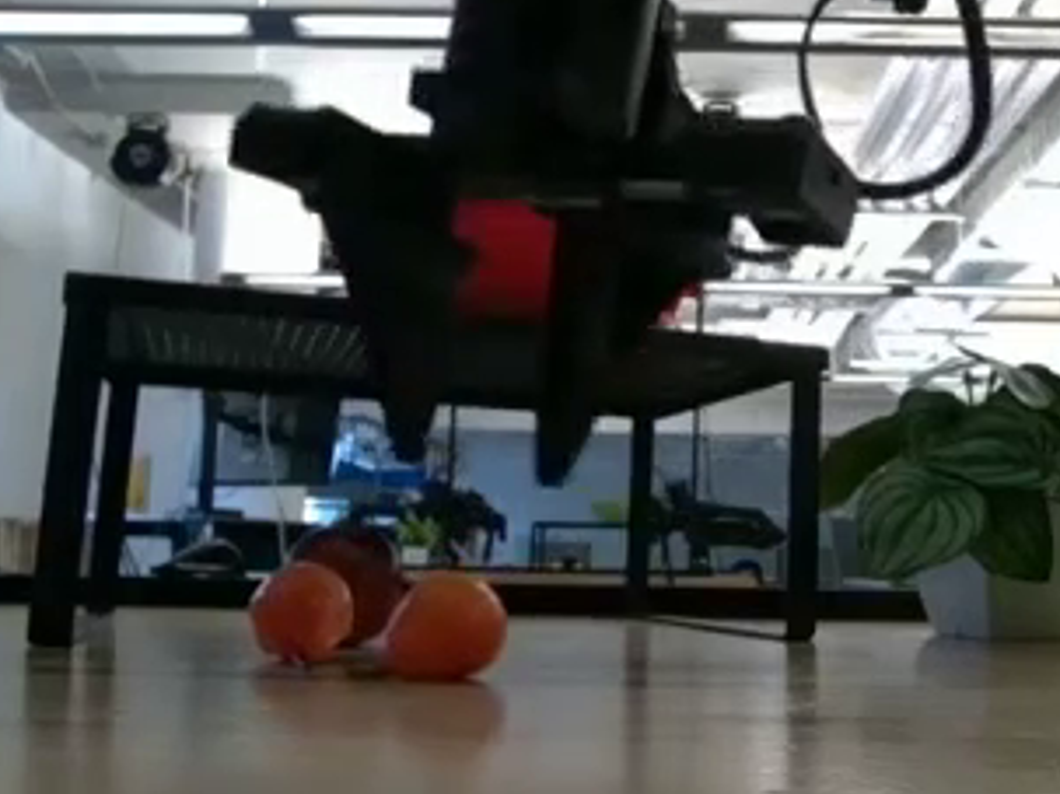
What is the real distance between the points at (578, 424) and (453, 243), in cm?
7.9
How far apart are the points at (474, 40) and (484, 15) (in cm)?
0.7
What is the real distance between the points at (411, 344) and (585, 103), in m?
0.085
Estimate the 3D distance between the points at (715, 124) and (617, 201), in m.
0.038
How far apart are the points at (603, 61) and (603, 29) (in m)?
0.008
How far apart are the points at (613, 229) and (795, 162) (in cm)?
4.8
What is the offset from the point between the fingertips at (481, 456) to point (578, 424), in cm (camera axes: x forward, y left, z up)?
-1.4, -2.9, 0.9
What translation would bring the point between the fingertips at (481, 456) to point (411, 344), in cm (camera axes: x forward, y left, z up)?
0.5, 2.1, 3.2
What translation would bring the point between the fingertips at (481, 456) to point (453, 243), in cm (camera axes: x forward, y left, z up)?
2.3, 1.2, 6.5
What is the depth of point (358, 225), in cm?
31.6
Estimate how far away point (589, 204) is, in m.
0.281
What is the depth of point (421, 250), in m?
0.333
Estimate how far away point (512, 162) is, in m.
0.322
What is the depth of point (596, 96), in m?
0.303
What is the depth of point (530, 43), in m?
0.297
